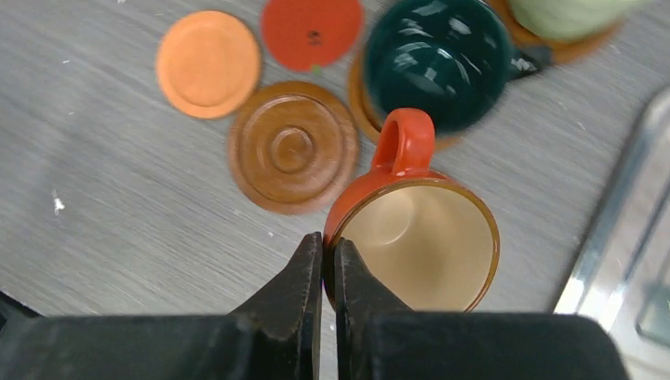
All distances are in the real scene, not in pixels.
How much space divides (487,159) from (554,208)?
0.217ft

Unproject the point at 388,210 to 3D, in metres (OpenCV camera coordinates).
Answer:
(0.020, 0.008, 0.153)

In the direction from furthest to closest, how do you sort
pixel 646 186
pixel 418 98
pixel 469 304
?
1. pixel 646 186
2. pixel 418 98
3. pixel 469 304

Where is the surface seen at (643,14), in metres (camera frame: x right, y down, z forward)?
(0.240, -0.137, 0.313)

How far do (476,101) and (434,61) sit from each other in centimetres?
4.1

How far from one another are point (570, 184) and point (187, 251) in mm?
326

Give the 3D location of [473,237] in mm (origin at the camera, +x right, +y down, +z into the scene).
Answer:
(49, 17, 142)

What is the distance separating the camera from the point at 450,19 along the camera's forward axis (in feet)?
0.80

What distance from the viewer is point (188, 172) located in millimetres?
350

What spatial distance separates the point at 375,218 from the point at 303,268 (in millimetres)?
54

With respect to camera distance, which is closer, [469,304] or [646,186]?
[469,304]

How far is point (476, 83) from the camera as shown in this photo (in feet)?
0.83

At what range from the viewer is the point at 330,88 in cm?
33.7

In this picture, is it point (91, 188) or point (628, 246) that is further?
point (91, 188)

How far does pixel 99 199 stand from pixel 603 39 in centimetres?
43.8

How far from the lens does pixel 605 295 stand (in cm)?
31.7

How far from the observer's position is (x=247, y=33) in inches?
13.23

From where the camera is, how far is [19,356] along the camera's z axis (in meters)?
0.03

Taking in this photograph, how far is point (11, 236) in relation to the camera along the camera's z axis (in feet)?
1.20

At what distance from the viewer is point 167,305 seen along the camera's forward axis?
0.35m

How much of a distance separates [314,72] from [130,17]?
171 mm

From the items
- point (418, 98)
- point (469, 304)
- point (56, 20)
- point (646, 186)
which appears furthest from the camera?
point (56, 20)
